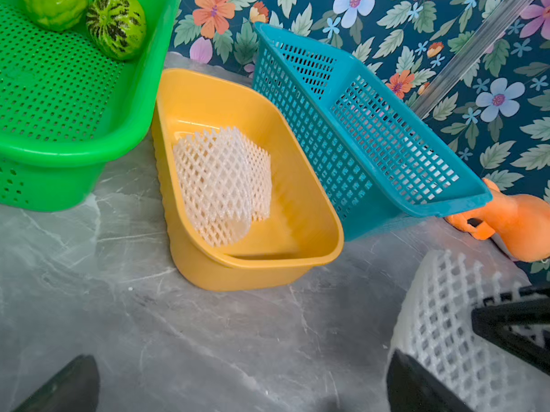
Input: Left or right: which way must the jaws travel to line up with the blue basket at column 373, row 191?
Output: I'm going with right.
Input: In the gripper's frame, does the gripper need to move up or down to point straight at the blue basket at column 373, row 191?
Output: It's down.
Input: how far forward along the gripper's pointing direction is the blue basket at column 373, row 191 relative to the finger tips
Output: 8.8 inches forward.
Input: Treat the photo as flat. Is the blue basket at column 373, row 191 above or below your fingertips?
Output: In the photo, the blue basket at column 373, row 191 is above the fingertips.
